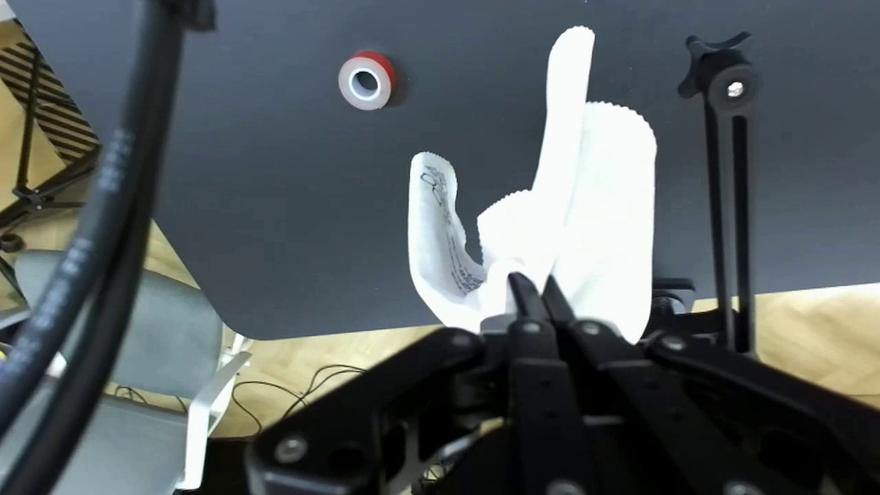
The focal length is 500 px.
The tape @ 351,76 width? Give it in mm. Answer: Around 53 mm
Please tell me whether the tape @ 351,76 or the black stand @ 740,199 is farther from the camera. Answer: The tape
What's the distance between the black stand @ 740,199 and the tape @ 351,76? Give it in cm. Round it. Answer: Around 35 cm
